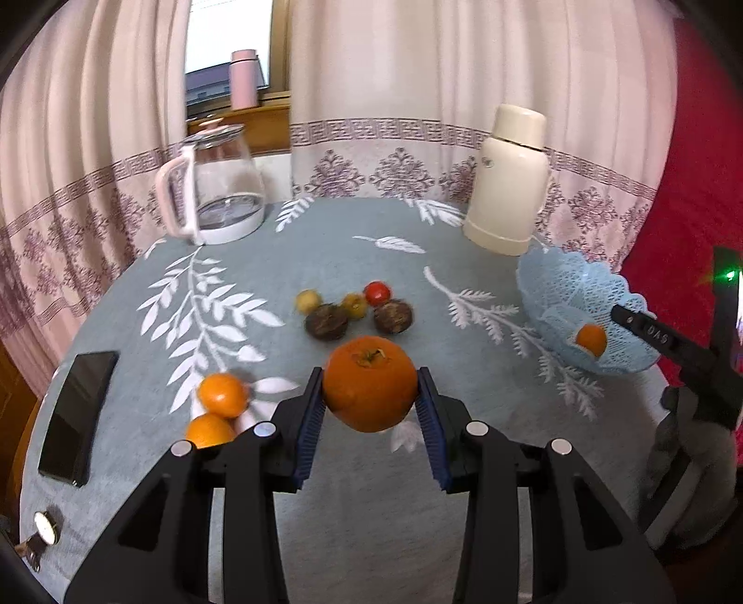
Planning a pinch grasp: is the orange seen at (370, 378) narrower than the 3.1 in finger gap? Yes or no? Yes.
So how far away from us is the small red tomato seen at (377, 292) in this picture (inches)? In this image, the depth of the small red tomato seen at (377, 292) is roughly 11.9 in.
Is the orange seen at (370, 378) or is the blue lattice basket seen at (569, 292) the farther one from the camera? In this photo, of the orange seen at (370, 378) and the blue lattice basket seen at (569, 292), the more distant one is the blue lattice basket.
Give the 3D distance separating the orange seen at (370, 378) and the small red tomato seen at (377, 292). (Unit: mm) distance from the orange seen at (370, 378) to the small red tomato seen at (377, 292) is roughly 207 mm
